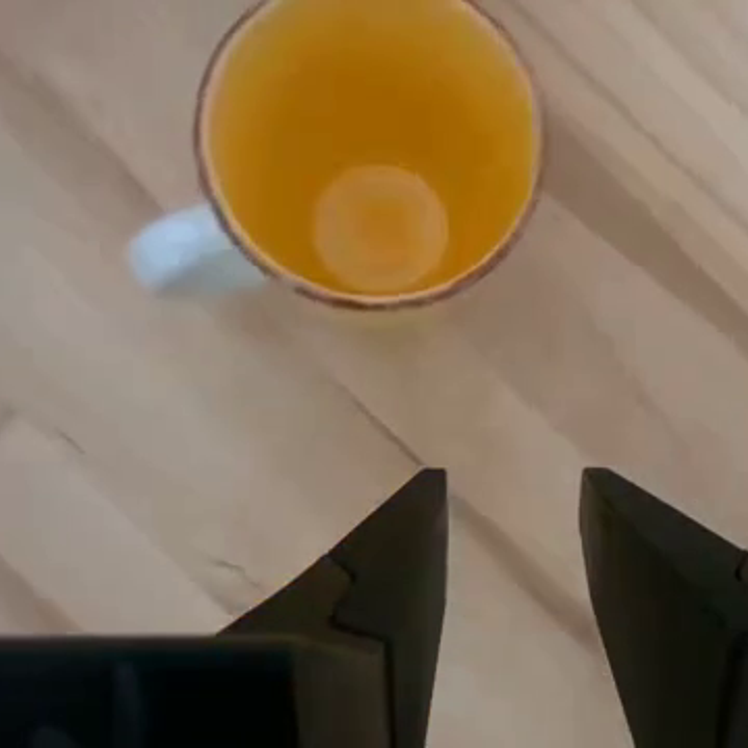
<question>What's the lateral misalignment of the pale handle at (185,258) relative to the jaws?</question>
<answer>left 11.6 cm</answer>
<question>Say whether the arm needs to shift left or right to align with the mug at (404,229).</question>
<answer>left</answer>
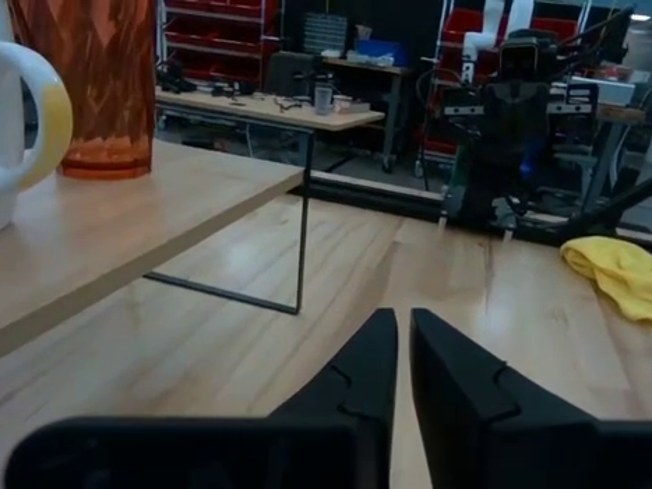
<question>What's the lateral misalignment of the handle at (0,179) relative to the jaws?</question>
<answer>left 16.8 cm</answer>
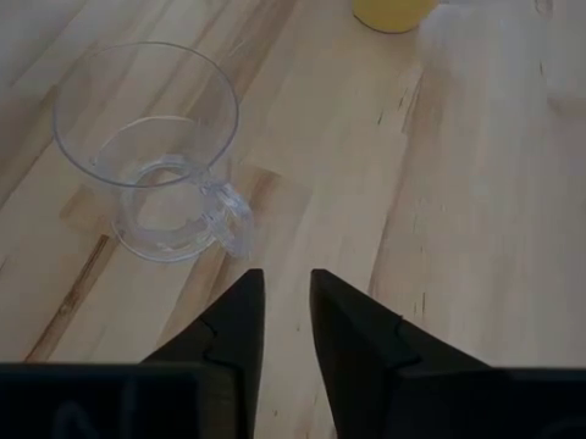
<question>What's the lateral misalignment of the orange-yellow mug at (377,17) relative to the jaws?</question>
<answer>right 8.2 cm</answer>
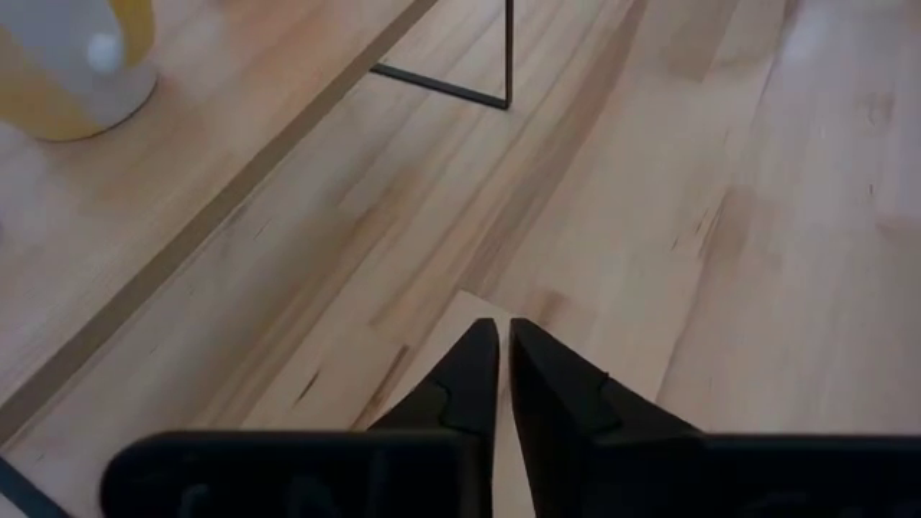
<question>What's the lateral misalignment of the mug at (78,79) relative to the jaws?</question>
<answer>left 15.2 cm</answer>
